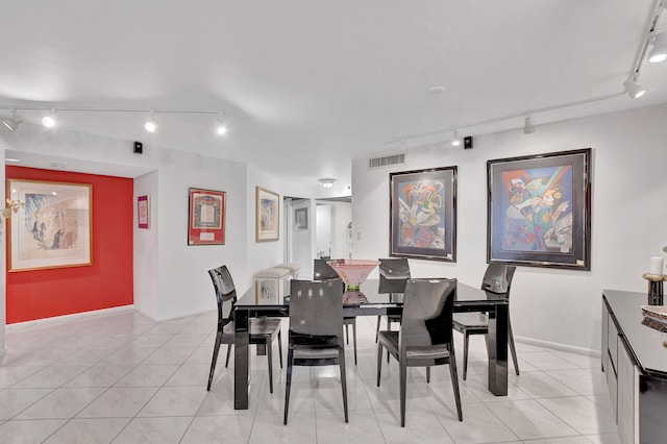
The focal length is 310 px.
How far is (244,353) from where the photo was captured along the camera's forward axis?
228cm

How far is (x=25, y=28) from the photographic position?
1.76m

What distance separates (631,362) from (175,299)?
4.73m

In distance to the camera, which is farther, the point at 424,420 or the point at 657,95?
the point at 657,95

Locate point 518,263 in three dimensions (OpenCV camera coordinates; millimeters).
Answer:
(2100, 467, 3572)

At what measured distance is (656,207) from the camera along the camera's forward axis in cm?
292

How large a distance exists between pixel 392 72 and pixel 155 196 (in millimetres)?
3621

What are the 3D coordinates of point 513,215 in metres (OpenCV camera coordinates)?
(2.05, -0.08, 3.58)

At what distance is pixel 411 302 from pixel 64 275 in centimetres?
476

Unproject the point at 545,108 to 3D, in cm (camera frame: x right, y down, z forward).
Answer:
(200, -107, 297)

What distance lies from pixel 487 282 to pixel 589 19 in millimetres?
2233

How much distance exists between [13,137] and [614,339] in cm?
548

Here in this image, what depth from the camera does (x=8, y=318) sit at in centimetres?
390

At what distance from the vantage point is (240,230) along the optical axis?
5203 millimetres

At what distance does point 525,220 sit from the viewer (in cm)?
350

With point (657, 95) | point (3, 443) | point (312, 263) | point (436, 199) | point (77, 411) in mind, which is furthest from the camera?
point (312, 263)

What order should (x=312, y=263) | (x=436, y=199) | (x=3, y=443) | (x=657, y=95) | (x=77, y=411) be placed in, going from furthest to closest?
1. (x=312, y=263)
2. (x=436, y=199)
3. (x=657, y=95)
4. (x=77, y=411)
5. (x=3, y=443)

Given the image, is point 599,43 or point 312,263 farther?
point 312,263

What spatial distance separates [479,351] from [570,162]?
2.20 m

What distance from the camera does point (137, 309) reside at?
16.2 ft

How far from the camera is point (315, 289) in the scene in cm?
212

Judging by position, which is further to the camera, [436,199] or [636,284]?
[436,199]

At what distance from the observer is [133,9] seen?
1.61 m
